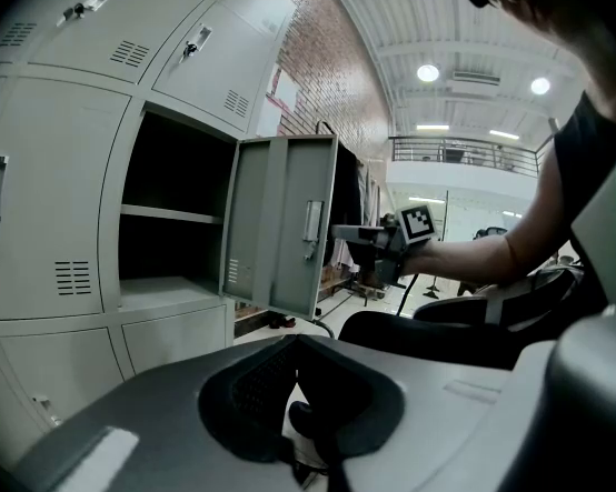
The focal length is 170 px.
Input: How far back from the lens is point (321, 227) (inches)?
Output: Close to 14.2 inches.
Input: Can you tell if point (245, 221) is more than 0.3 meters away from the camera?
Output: Yes
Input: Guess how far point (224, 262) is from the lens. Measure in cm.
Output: 41.1 centimeters, roughly.
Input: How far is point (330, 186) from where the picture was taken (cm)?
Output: Looks like 35.3 centimeters.
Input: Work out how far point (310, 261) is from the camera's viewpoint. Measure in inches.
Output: Close to 14.7 inches.
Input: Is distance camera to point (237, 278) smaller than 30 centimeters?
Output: No
